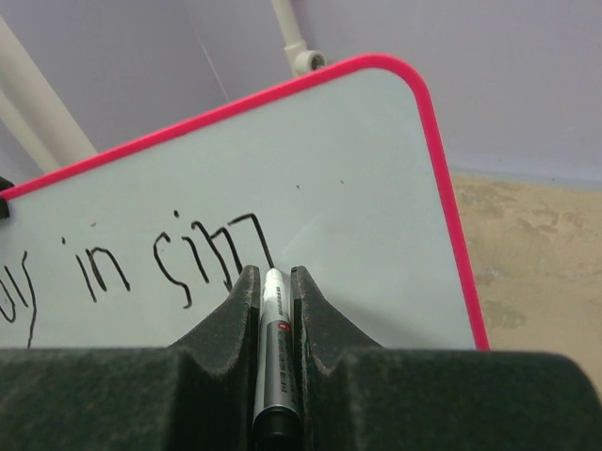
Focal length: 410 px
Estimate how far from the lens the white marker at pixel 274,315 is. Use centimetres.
11.7cm
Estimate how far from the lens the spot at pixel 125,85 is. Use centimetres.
68.7cm
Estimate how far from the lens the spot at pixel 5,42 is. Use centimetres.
55.5cm
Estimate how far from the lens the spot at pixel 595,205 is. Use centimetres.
42.6cm
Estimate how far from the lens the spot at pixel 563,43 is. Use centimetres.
41.3cm
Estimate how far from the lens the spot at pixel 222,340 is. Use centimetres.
9.2cm
